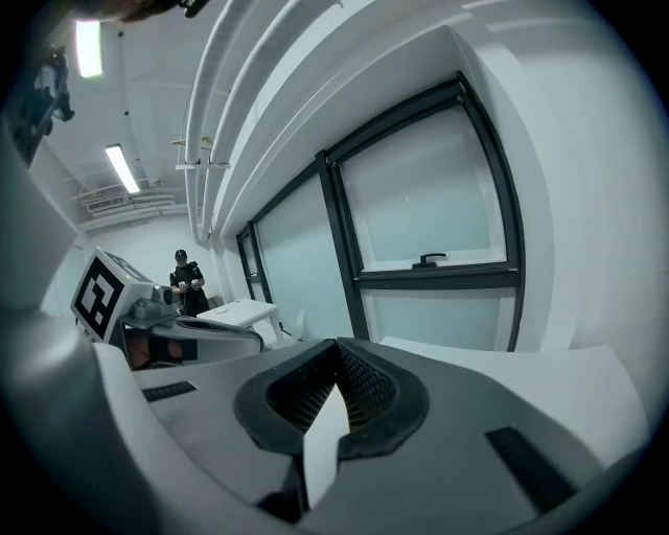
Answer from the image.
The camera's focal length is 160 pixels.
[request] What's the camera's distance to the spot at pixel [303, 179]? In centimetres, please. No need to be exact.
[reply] about 114 cm
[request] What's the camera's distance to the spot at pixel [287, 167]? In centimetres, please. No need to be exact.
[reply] about 100 cm
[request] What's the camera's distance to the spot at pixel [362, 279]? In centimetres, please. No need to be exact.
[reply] about 94 cm
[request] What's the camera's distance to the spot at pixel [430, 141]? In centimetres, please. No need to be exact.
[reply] about 54 cm
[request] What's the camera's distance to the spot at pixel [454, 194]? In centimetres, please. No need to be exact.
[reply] about 55 cm
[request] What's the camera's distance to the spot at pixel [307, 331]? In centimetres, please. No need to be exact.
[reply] about 174 cm
